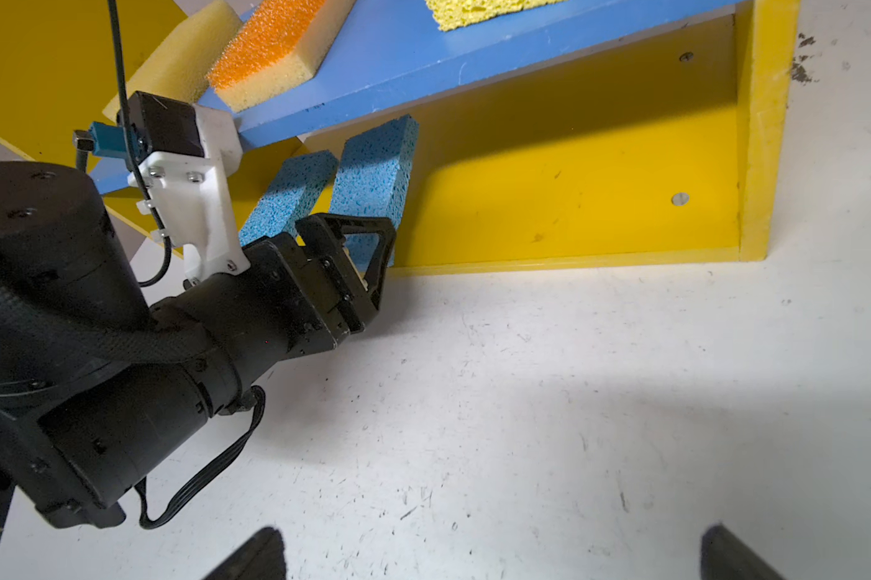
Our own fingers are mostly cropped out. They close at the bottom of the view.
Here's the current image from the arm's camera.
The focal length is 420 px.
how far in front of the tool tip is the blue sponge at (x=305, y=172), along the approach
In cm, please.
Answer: About 39.8 cm.
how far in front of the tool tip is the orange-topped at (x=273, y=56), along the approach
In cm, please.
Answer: About 19.5 cm.
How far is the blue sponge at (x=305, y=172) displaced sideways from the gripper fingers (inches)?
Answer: That's 8.0 in to the left.
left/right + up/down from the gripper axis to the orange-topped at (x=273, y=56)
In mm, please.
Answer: The in-plane displacement from the gripper axis to the orange-topped at (x=273, y=56) amounts to 120 mm to the left and 101 mm up.
